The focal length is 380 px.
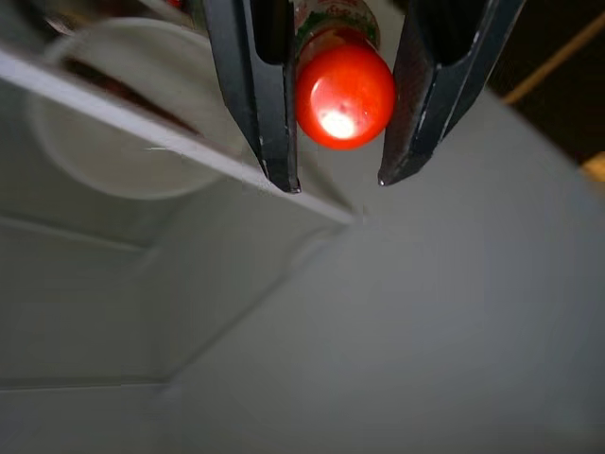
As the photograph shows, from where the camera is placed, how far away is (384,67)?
8.1 cm

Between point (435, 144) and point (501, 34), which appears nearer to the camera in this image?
point (501, 34)

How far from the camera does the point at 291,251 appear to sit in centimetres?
29.0

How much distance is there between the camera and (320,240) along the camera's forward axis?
27.4 centimetres

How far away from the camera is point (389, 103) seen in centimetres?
8.3

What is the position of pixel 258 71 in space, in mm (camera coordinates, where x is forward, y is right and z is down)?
(67, -8, -29)

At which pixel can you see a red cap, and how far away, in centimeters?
[345, 89], 7.9 centimeters

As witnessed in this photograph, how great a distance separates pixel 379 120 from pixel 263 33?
0.104 ft

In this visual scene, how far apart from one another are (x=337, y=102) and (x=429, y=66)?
0.064ft

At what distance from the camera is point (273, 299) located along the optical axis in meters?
0.290

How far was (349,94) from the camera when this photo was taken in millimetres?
79

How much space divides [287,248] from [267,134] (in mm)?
214

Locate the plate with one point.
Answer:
(105, 143)

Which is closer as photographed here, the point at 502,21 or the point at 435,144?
the point at 502,21

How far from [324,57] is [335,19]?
0.031 metres

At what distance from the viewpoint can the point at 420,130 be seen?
0.081m

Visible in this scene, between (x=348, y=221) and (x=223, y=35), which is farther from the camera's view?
(x=348, y=221)

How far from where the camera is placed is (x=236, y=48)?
0.065 meters

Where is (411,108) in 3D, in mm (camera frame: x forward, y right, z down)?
(80, 23, -27)
